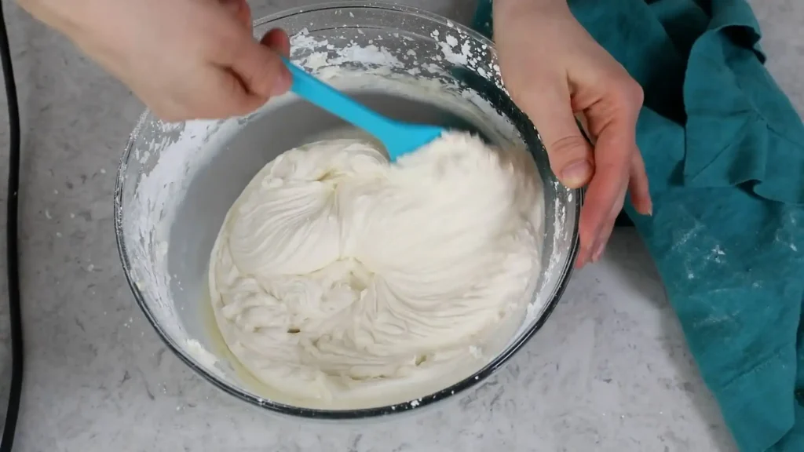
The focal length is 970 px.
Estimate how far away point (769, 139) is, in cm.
57.5
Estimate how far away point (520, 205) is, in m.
0.582
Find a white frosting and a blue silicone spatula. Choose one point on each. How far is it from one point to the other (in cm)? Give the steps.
White frosting: at (375, 267), depth ~ 58.1 cm
Blue silicone spatula: at (362, 115), depth ~ 55.6 cm
Offset across the image ~ 8.9 cm
Depth offset = 58.1 - 55.6 = 2.5 cm
Distance = sqrt(offset across the image**2 + depth offset**2) = sqrt(8.9**2 + 2.5**2) = 9.2 cm
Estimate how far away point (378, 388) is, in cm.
52.6
